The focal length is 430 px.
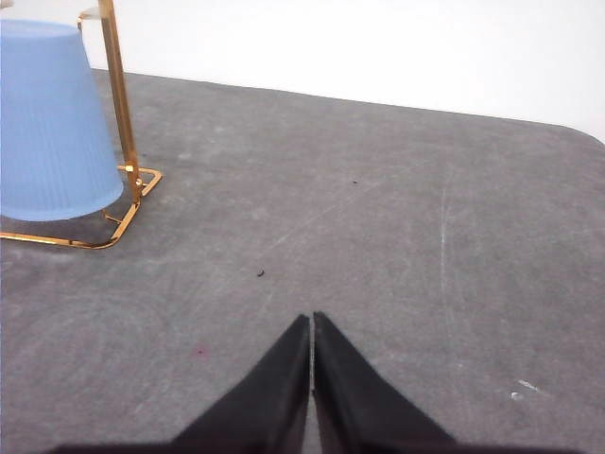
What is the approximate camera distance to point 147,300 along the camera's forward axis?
11.01 inches

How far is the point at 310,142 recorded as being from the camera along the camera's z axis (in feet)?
1.73

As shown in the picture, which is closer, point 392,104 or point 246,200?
point 246,200

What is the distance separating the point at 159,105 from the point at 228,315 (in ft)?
1.32

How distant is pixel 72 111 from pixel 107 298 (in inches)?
4.63

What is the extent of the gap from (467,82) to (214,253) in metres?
0.51

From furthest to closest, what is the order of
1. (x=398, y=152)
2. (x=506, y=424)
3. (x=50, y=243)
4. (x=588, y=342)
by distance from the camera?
(x=398, y=152) > (x=50, y=243) > (x=588, y=342) > (x=506, y=424)

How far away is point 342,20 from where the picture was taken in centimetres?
62.6

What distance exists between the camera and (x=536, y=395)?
248mm

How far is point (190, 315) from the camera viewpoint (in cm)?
27.3

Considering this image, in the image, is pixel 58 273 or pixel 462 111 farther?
pixel 462 111

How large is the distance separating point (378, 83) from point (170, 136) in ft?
1.11

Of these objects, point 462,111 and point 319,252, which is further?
point 462,111

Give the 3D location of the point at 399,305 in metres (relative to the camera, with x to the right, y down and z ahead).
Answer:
(0.062, 0.056, 0.301)

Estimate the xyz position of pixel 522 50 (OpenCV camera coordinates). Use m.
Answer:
(0.309, -0.256, 0.627)

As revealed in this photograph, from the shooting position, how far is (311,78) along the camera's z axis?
26.46 inches

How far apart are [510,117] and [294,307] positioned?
1.826 feet

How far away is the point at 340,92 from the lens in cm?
68.0

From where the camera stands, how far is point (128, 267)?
30.4 centimetres

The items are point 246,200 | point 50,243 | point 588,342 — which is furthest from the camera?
point 246,200

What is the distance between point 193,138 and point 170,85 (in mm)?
204

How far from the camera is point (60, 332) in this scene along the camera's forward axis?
25.2 cm

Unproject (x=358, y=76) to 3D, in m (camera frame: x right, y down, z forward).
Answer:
(0.075, -0.232, 0.665)
